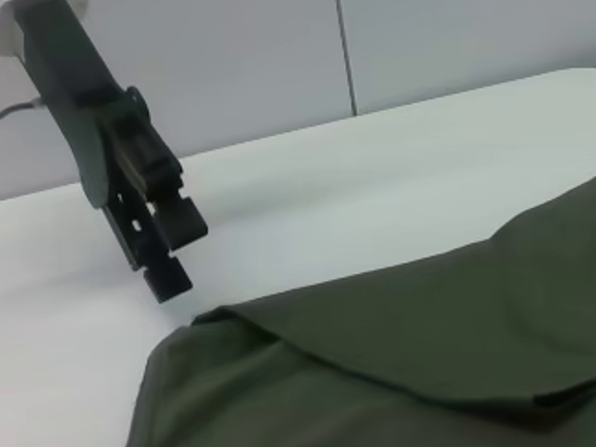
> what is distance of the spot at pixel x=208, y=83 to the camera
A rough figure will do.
Roughly 34 in.
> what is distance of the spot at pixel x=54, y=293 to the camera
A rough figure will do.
Roughly 26 in.
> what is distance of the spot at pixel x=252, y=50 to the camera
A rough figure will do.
Roughly 34 in.
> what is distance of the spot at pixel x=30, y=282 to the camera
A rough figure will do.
Roughly 27 in.
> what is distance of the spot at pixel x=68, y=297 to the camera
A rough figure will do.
Roughly 25 in.
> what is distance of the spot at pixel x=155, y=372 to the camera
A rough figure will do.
Roughly 20 in.
